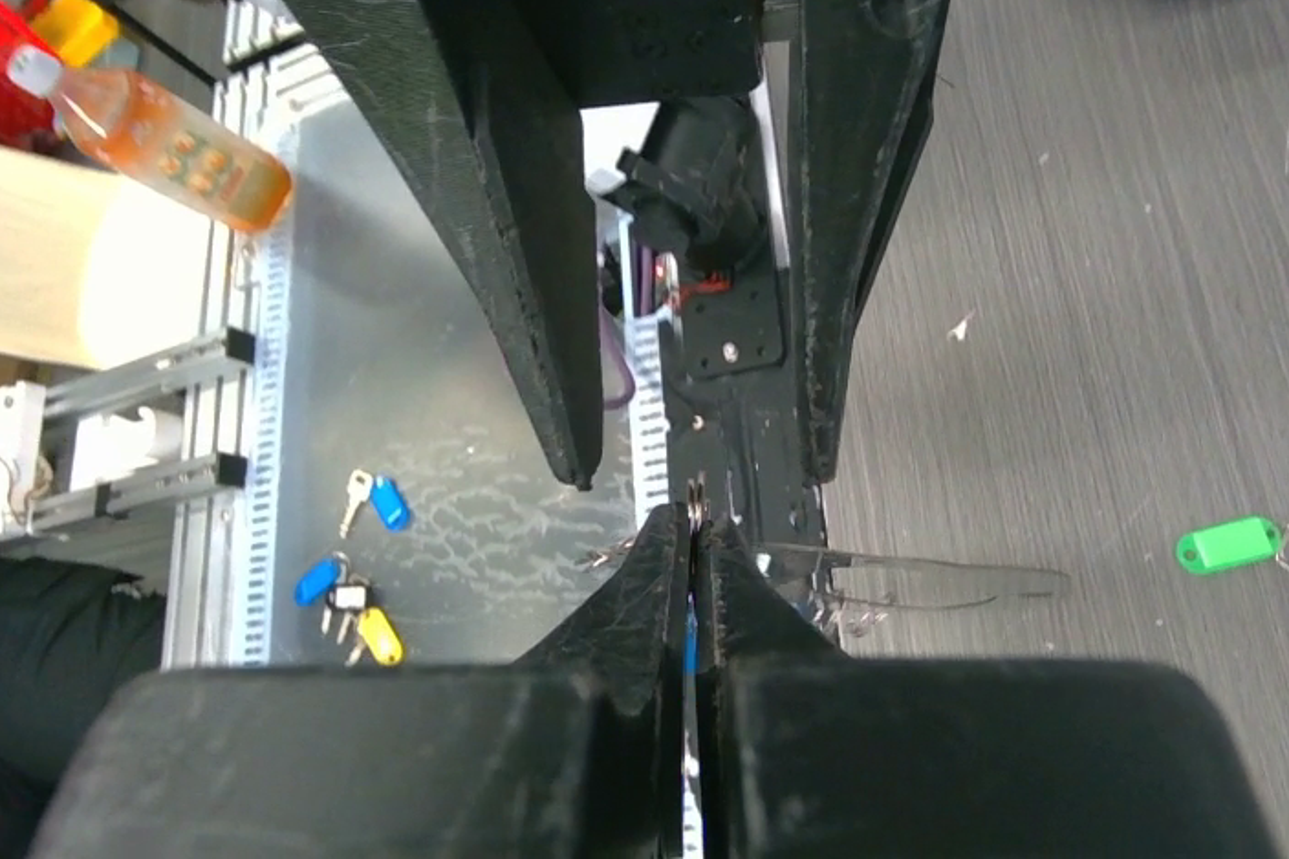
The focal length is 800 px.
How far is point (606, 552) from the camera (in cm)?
53.8
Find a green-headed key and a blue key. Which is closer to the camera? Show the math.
Green-headed key: at (1236, 543), depth ≈ 40.9 cm
Blue key: at (324, 574), depth ≈ 62.3 cm
Depths: 40.9 < 62.3
Closer to the camera: green-headed key
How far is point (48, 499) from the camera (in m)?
0.746
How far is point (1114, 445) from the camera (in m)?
0.444
